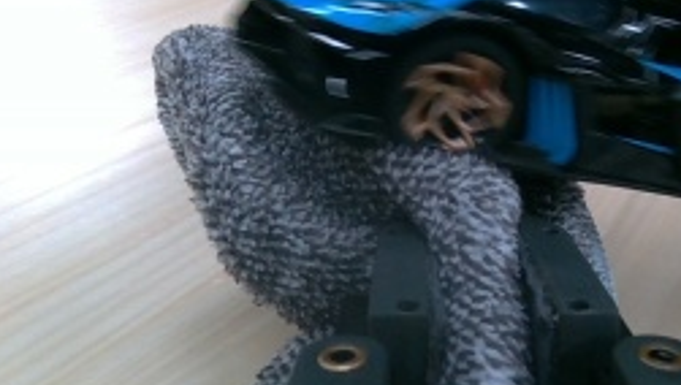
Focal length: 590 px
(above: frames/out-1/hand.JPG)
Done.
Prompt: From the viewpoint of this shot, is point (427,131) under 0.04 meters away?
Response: no

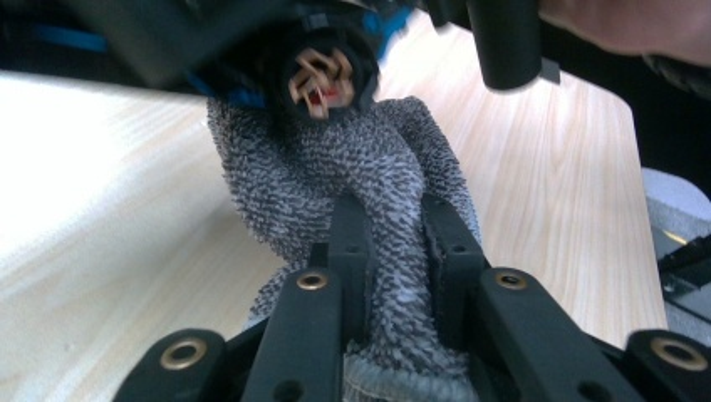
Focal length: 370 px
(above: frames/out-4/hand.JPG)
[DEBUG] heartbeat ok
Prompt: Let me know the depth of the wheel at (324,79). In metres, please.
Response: 0.088 meters

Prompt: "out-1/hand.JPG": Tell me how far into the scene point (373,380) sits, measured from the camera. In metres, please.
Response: 0.063 meters

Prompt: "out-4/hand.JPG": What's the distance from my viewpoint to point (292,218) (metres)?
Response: 0.095 meters

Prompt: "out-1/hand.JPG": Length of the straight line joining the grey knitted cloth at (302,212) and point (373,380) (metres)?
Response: 0.041 meters

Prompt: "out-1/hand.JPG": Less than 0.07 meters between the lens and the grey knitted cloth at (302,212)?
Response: no

